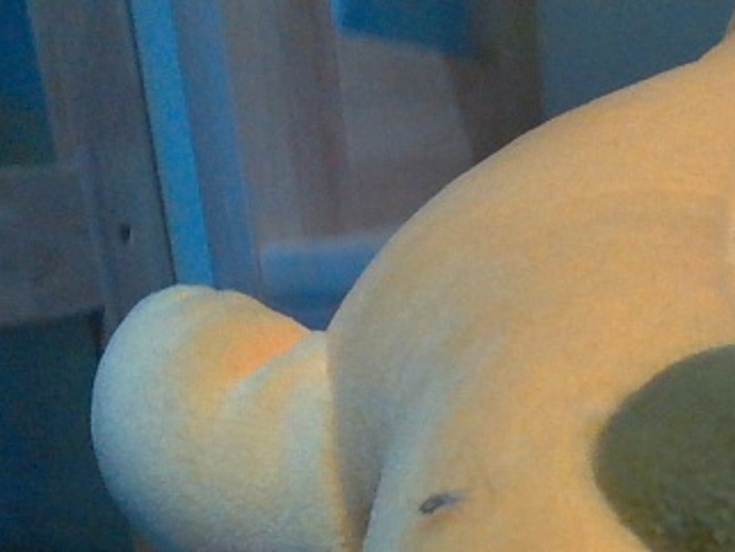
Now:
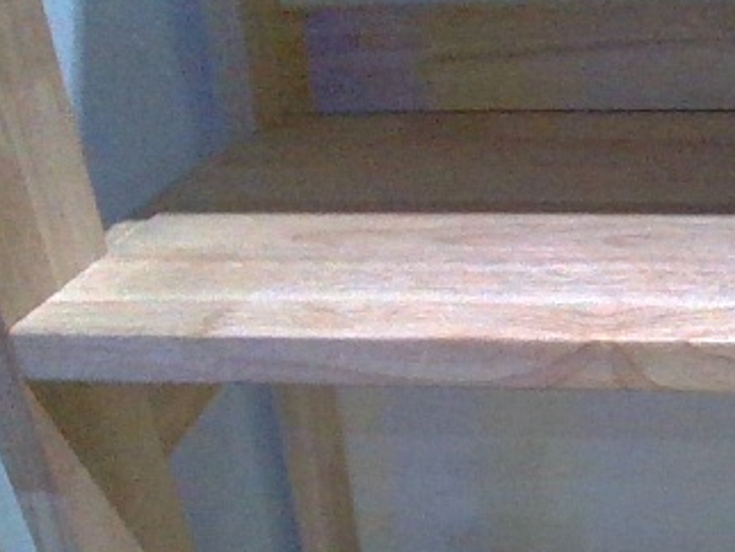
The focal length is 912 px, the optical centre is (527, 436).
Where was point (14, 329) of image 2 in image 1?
out of view
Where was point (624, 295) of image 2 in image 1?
out of view
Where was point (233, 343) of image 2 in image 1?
out of view
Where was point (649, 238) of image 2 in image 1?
out of view
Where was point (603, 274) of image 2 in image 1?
out of view
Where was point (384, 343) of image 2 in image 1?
out of view
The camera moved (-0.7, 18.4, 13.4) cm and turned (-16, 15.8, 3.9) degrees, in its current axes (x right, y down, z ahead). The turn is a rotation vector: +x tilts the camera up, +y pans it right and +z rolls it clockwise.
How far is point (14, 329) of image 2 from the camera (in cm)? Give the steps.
In image 1: out of view, so can't triangulate
Depth by eye ≈ 27.5 cm
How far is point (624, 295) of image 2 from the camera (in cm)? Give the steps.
In image 1: out of view, so can't triangulate
Depth by eye ≈ 28.6 cm
